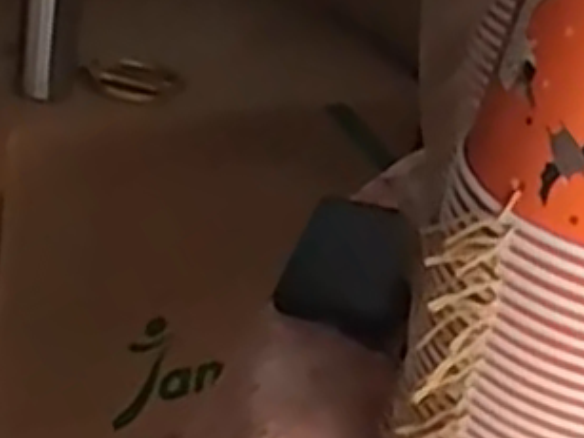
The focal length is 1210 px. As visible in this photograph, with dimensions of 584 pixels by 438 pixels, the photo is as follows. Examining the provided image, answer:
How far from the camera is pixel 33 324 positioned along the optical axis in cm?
150.1

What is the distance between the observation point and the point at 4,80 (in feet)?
4.444

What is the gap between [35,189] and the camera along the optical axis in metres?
1.412

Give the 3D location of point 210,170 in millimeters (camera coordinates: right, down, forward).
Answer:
(-98, -58, 1447)

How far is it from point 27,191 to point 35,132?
7.7 cm

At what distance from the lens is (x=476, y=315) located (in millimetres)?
517

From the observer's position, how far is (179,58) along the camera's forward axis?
176.5 centimetres

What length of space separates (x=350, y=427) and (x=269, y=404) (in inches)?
1.83

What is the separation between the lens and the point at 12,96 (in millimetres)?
1361

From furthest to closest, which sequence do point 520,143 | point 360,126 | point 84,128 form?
point 360,126
point 84,128
point 520,143

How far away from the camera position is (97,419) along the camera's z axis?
155.4cm

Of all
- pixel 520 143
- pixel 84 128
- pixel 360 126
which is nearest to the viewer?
pixel 520 143

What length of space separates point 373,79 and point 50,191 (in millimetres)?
429

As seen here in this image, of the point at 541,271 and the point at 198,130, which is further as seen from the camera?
the point at 198,130

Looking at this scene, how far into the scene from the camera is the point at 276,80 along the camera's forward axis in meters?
1.529

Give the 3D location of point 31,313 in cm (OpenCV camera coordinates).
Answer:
(-32.2, 11.6, 149.4)

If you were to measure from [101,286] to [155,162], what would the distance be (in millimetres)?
181

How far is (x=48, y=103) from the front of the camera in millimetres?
1371

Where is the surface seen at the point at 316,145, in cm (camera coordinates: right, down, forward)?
(3.0, -9.0, 149.6)

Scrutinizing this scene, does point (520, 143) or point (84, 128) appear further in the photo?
point (84, 128)

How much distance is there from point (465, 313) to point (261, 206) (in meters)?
0.982

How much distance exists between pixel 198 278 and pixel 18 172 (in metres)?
0.267
